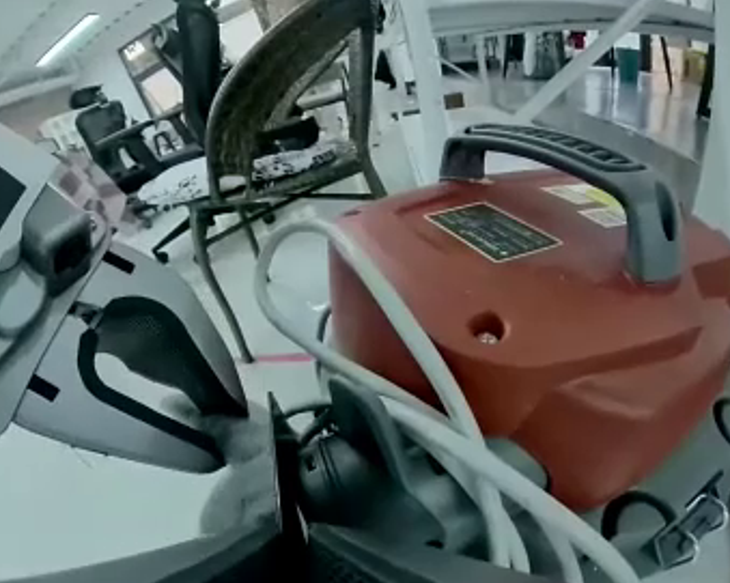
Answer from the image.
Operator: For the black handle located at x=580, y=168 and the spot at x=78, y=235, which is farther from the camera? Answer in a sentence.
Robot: Looking at the black handle located at x=580, y=168 and the spot at x=78, y=235, the one further back is the black handle located at x=580, y=168.
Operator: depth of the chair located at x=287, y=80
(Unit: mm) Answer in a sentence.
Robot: The camera sees the chair located at x=287, y=80 at a depth of 425 mm.
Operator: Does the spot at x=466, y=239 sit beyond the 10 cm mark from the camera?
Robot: Yes.
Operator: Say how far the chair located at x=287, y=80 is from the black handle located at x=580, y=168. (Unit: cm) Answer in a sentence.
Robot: Measured point to point, the chair located at x=287, y=80 and the black handle located at x=580, y=168 are 43.2 cm apart.
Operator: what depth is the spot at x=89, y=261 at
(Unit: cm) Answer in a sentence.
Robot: The camera sees the spot at x=89, y=261 at a depth of 11.2 cm.
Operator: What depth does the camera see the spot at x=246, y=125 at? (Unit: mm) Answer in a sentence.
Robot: Relative to the camera, the spot at x=246, y=125 sits at a depth of 434 mm.
